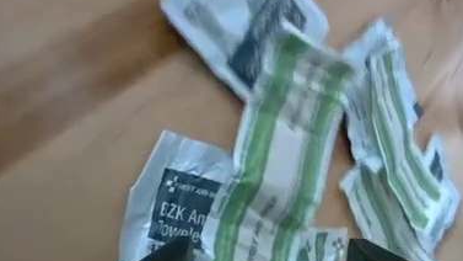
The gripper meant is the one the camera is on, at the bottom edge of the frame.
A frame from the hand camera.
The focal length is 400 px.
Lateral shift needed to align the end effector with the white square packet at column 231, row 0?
From here, 1.0 cm left.
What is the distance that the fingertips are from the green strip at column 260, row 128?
Distance is 4.0 cm.
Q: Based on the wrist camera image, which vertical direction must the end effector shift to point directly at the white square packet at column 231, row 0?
Move the hand up.
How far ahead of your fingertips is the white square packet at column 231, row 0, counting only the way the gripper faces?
3.2 cm in the pointing direction.
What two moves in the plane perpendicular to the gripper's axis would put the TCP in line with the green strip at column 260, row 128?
Go 0.1 cm left and 3.0 cm up.
